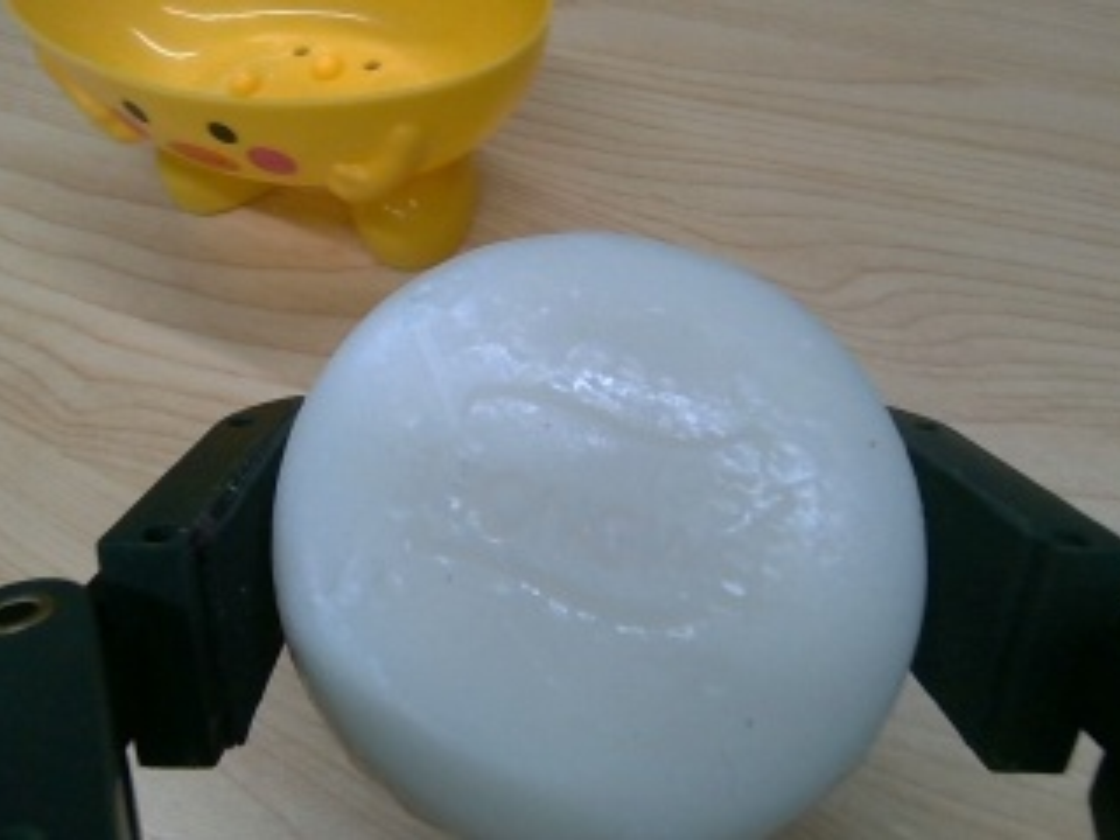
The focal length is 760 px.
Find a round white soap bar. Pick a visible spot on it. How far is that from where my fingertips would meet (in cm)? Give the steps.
Where the fingertips would meet: at (569, 464), depth ≈ 11.2 cm
Round white soap bar: at (600, 519), depth ≈ 6.9 cm
Forward = object depth - fingertip depth = 6.9 - 11.2 = -4.3 cm
Right of the fingertips ≈ -0.1 cm
Down from the fingertips ≈ 0.2 cm
Straight-line distance = sqrt(forward^2 + right^2 + down^2) = sqrt((-4.3)^2 + (-0.1)^2 + 0.2^2) = 4.3 cm
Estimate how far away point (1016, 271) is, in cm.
17.2
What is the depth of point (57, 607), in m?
0.063
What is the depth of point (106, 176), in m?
0.212
